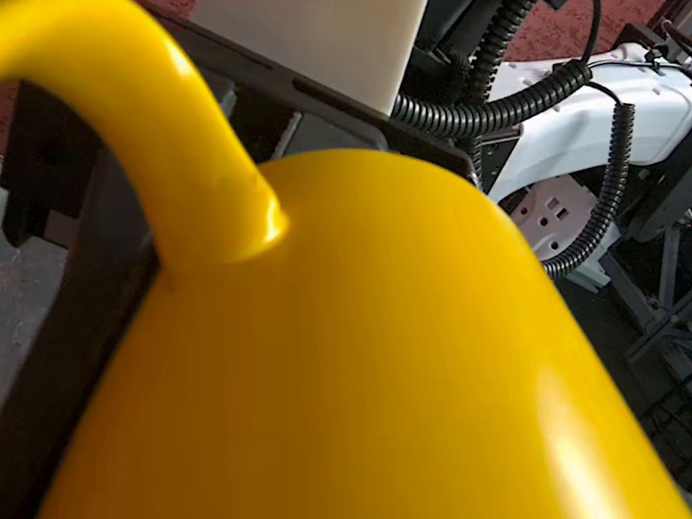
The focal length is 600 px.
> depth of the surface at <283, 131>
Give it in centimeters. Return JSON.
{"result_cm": 11.7}
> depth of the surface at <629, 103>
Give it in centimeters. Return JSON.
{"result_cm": 31.8}
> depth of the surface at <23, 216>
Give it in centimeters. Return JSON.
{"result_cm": 14.1}
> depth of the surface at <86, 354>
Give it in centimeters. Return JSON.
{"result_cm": 7.6}
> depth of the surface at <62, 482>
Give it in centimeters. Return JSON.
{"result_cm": 7.0}
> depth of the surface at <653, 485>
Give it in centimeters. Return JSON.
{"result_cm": 6.6}
